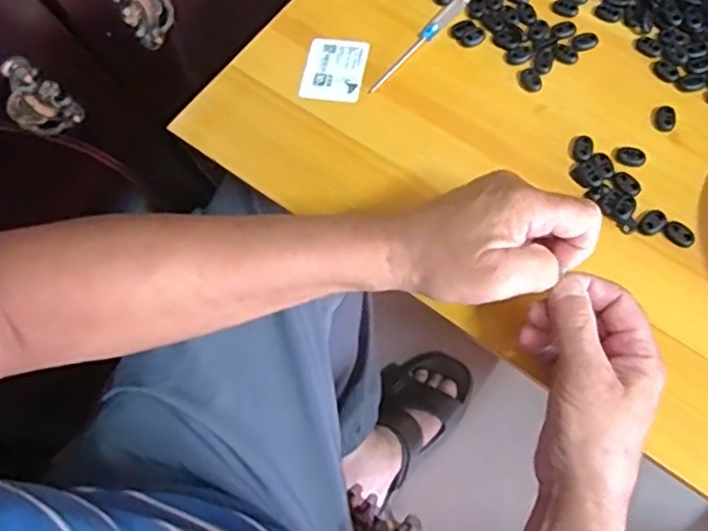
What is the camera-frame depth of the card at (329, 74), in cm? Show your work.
Edge pixels: (340, 39), (327, 102)
Actual size parallel to the image plane ≈ 5.4 cm
Size in pixels = √((340 - 327)² + (102 - 39)²) = 64 px
Focal length ≈ 660 px
Depth = focal length × actual size / size in pixels = 660 × 5.4 / 64 = 55.7 cm
